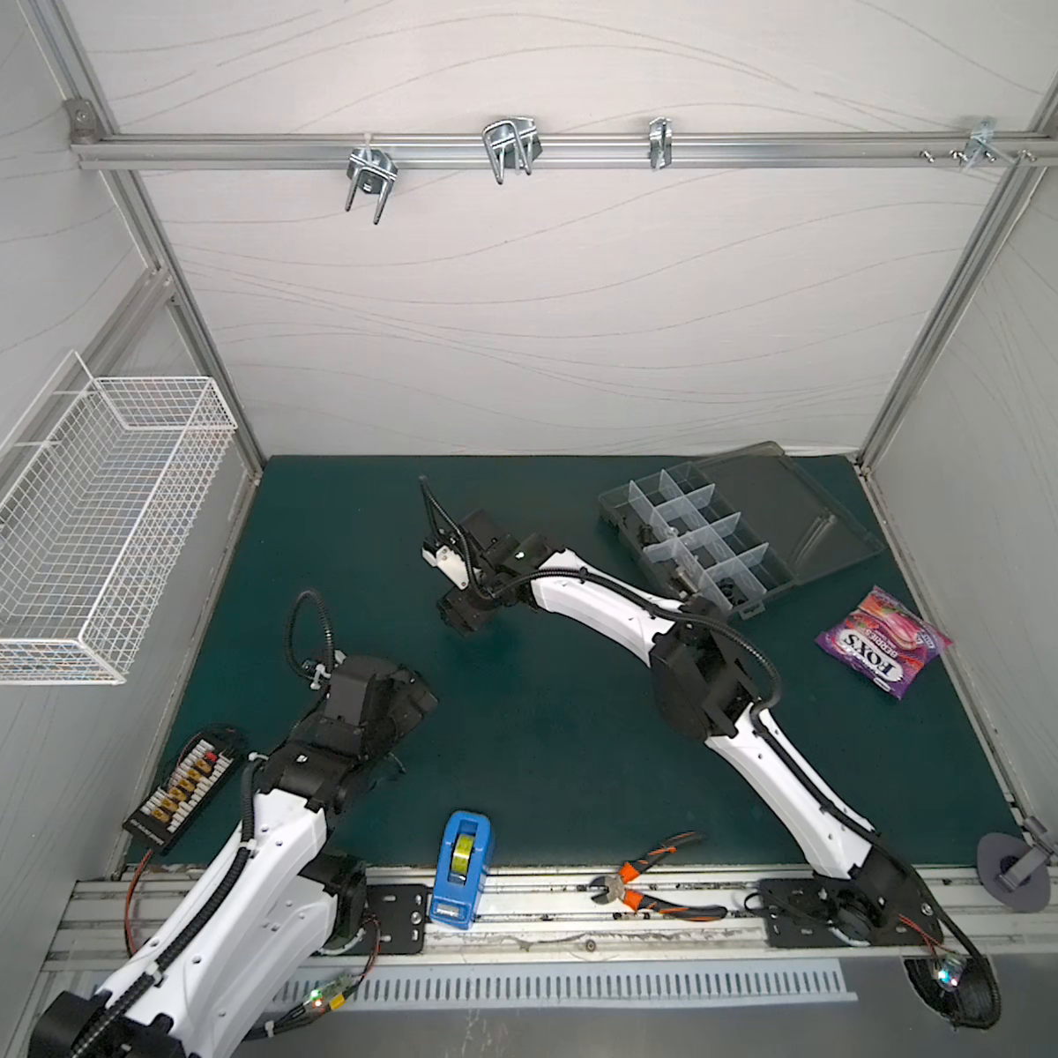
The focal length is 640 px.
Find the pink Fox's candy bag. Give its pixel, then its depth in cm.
(887, 643), 96.6 cm
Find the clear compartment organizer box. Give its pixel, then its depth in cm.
(745, 518), 110.8 cm
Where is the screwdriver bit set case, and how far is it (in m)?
(207, 755), 0.861 m
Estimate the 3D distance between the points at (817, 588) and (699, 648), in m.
0.436
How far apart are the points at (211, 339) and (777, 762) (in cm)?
103.6
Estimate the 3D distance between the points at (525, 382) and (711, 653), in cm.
63.8
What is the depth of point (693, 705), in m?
0.635
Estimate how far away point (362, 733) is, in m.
0.638
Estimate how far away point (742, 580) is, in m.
1.040
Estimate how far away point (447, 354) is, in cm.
109.5
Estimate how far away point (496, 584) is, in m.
0.767
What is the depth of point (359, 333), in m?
1.052
